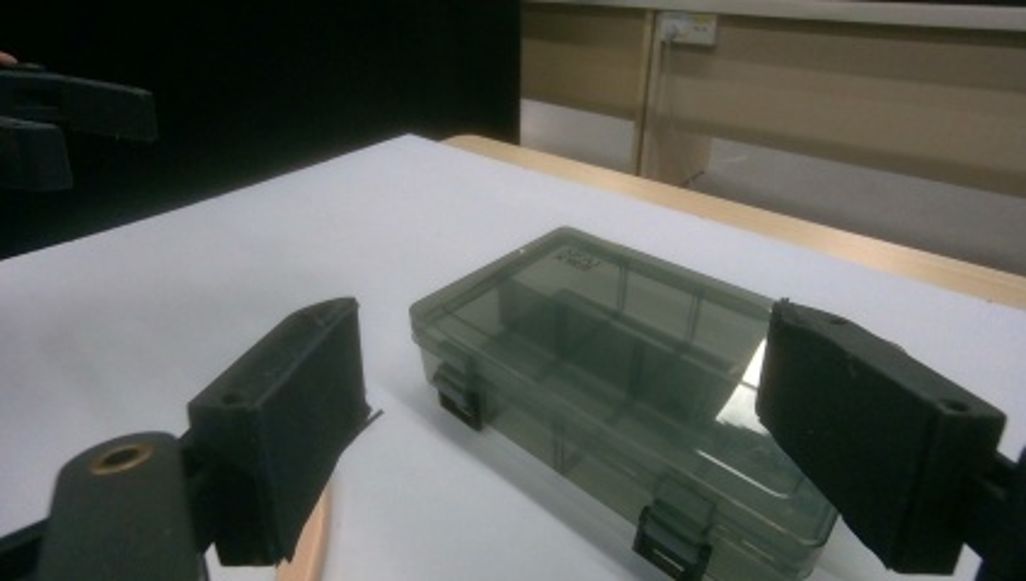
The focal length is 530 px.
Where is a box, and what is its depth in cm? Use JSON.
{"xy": [594, 347], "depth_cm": 27.8}
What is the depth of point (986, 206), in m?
1.810
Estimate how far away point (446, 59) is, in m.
1.313
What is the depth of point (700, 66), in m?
1.568
